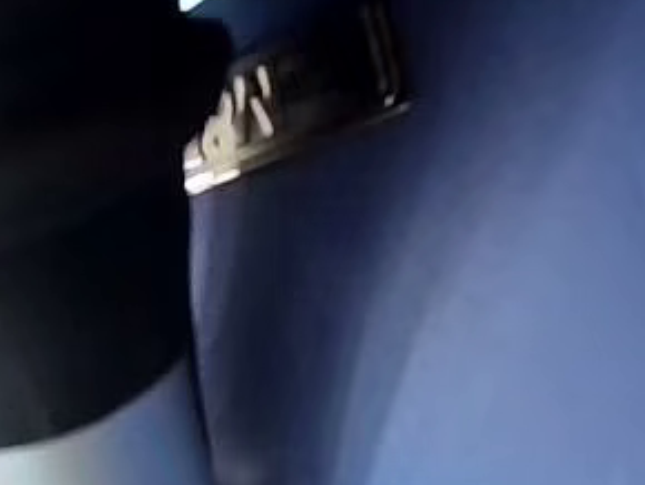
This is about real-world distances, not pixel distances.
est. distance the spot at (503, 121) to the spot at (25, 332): 3.0 inches
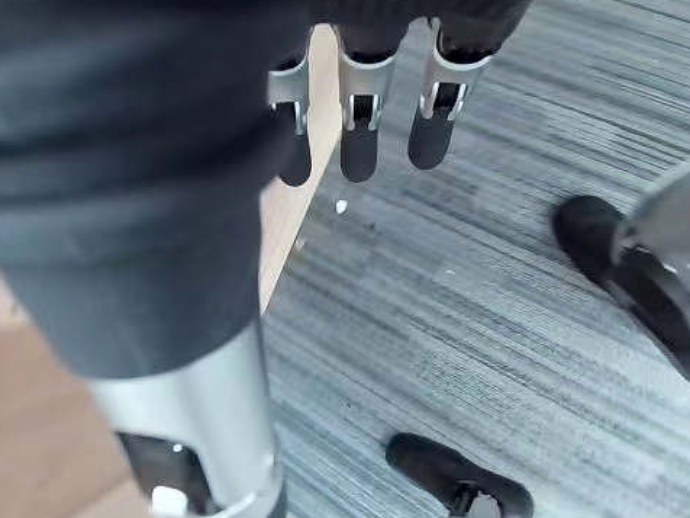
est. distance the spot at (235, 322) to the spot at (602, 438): 24.4 inches
